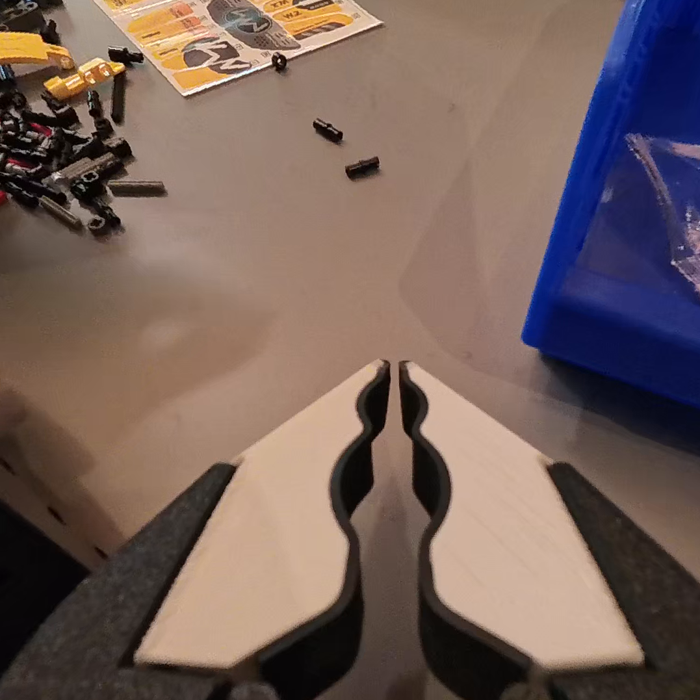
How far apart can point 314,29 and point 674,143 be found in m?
0.211

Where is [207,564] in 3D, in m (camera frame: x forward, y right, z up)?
(0.075, -0.020, -0.032)

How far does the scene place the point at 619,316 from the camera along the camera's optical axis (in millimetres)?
143

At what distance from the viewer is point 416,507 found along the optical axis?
164mm

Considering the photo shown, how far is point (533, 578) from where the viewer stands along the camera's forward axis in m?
0.069

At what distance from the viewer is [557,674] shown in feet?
0.184

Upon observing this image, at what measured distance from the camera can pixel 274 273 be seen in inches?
8.95

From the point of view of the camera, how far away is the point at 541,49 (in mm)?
319

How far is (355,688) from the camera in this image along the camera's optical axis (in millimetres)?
135

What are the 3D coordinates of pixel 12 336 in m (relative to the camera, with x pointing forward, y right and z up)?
(0.213, -0.125, 0.002)

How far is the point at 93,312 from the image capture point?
21.9cm

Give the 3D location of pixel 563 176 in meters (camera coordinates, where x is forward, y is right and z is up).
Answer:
(0.256, 0.104, 0.081)

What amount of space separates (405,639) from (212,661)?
0.098 m

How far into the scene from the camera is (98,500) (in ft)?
0.566
